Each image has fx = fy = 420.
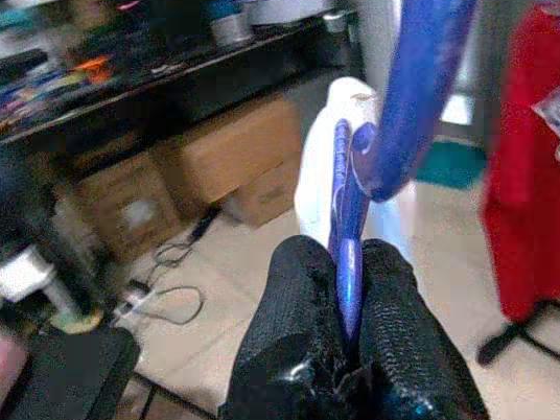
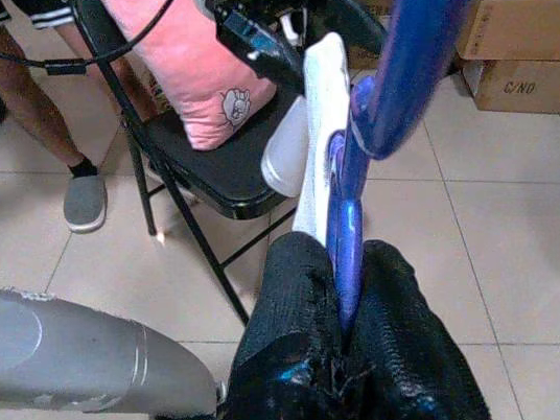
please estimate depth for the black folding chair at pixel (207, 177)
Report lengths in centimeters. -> 82.7 centimeters.
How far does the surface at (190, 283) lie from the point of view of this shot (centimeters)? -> 108.0 centimeters.
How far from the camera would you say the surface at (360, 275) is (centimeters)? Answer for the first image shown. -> 7.6 centimeters.
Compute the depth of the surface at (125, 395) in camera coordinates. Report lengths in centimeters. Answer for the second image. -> 41.1 centimeters.
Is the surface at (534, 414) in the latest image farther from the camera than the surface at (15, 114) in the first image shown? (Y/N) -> N.
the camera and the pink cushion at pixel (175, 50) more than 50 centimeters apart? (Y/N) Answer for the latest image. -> Y.
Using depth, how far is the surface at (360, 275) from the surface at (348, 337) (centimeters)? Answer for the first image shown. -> 1.3 centimeters.
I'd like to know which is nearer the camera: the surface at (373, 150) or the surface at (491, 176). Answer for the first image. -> The surface at (373, 150).
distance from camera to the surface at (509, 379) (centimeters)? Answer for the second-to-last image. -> 88.6 centimeters.
